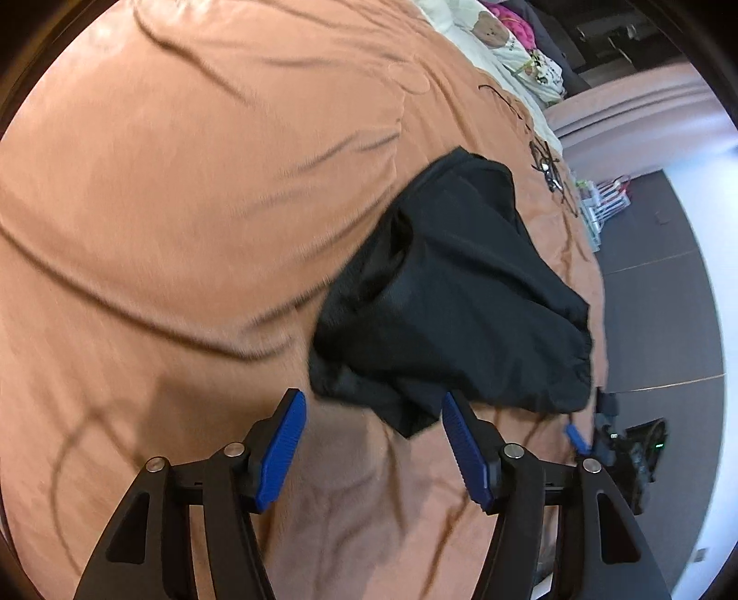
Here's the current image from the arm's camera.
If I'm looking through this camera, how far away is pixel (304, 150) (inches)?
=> 5.7 inches
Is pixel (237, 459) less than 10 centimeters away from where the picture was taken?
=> yes
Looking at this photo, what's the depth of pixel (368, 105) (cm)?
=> 18.6 centimeters
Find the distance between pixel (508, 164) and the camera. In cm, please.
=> 32.7 centimeters
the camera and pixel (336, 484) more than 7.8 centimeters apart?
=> yes
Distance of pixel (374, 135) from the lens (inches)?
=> 7.2 inches
